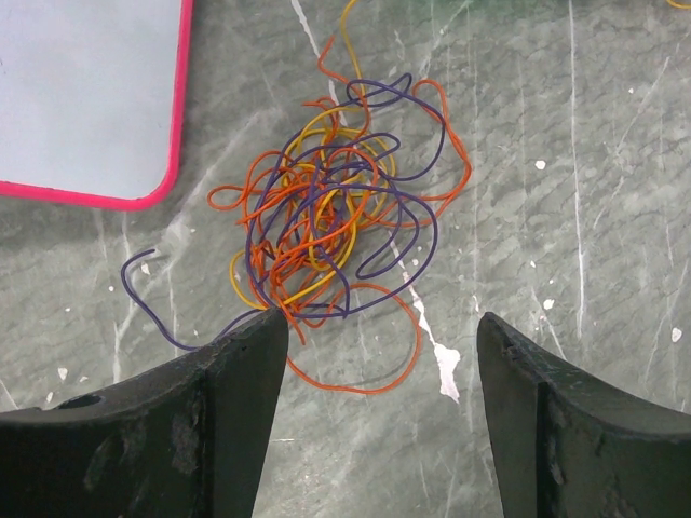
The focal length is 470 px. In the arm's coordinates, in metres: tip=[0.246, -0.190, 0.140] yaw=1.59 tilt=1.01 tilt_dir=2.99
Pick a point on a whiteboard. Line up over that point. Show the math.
Whiteboard: at (66, 67)
Going straight down, the gripper lands at: (339, 313)
Offset right in the image ≈ -0.128 m
Offset up in the image ≈ 0.108 m
Image right, in the arm's axes = (cos(yaw), sin(yaw)) = (cos(1.59), sin(1.59)) = (-0.019, 1.000)
Image up, in the arm's axes = (-sin(yaw), cos(yaw)) = (-1.000, -0.019)
Move = offset right × image right + offset up × image up = -0.128 × (-0.019, 1.000) + 0.108 × (-1.000, -0.019) = (-0.106, -0.130) m
Goal = tip + move = (0.246, -0.190) + (-0.106, -0.130) = (0.140, -0.320) m
Distance to move = √((-0.106)² + (-0.130)²) = 0.168 m
Lined up before moving (within 0.02 m)? 0.168 ≥ 0.02, so no
